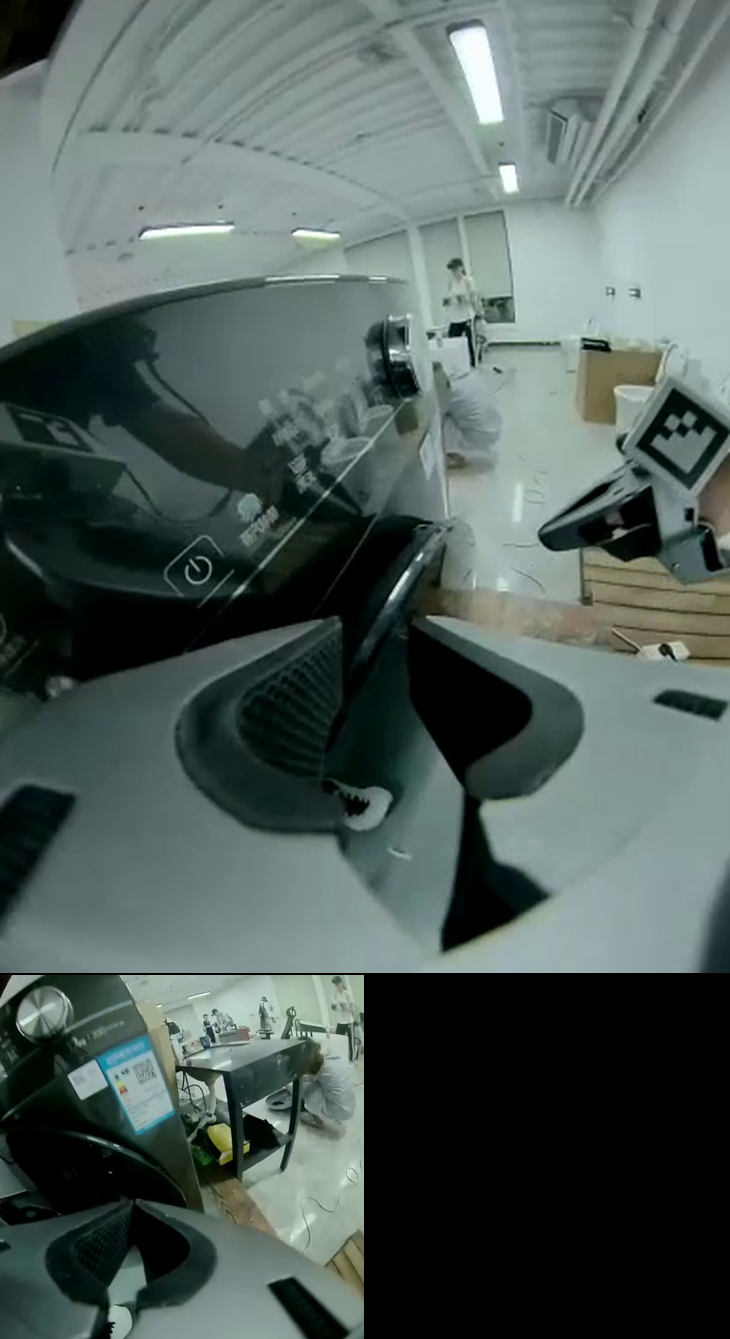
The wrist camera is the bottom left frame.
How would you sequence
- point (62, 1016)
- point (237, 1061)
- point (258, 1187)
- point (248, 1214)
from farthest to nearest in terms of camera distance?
point (258, 1187), point (248, 1214), point (237, 1061), point (62, 1016)

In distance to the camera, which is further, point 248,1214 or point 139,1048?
point 248,1214

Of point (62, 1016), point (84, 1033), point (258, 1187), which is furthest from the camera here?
point (258, 1187)

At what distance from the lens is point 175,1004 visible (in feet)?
8.97

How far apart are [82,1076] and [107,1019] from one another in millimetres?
71

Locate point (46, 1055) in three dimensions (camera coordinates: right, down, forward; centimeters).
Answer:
(-14.1, -11.0, 8.0)

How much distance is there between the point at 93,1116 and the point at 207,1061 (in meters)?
0.63

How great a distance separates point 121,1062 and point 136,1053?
0.02 metres

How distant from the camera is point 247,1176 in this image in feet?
3.48

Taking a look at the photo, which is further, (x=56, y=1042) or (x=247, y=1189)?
(x=247, y=1189)

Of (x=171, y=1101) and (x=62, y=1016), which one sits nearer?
(x=62, y=1016)

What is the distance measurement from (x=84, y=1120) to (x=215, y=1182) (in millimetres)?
736

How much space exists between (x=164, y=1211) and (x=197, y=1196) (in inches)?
10.01

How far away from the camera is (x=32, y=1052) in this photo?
69mm

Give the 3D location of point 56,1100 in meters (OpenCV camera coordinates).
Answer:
(-0.142, -0.063, 0.111)

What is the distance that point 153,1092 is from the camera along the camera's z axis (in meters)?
0.16

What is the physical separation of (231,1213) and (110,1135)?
0.66 m

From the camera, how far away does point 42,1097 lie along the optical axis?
10.1cm

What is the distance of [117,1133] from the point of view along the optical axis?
16.6cm

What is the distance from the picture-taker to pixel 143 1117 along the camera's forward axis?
0.562ft

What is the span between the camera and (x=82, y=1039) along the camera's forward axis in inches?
3.60

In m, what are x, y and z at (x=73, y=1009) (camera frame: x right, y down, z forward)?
(-0.102, -0.157, 0.068)

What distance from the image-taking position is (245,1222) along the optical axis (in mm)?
625
